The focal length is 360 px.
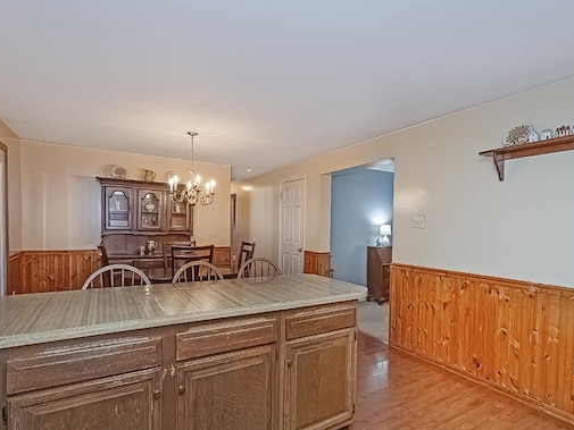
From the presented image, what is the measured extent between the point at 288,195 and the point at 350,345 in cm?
411

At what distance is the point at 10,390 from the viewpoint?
1.28m

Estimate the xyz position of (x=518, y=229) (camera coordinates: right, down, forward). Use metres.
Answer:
(1.81, 0.12, 2.70)

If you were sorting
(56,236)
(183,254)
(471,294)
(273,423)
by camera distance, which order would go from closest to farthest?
(273,423) < (471,294) < (183,254) < (56,236)

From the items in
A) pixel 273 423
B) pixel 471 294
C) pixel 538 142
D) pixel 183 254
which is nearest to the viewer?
pixel 273 423

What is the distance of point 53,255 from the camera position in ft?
16.1

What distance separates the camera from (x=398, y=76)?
2.48 m

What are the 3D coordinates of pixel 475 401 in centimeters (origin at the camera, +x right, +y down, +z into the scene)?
(145, 144, 260)

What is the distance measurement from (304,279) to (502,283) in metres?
1.64

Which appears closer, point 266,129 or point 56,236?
point 266,129

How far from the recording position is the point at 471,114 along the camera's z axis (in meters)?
3.10

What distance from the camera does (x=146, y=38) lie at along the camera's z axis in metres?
2.08

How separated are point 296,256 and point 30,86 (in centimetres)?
396

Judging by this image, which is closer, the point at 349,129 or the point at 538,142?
the point at 538,142

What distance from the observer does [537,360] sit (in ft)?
8.26

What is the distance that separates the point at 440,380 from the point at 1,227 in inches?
177

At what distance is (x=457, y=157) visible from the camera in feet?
10.5

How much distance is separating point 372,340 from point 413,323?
0.62 m

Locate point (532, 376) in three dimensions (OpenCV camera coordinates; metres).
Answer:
(1.85, 1.21, 2.53)

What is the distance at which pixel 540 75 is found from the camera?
95.8 inches

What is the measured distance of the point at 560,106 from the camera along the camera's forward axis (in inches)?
98.3

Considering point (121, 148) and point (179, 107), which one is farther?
point (121, 148)

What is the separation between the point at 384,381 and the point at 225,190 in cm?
424
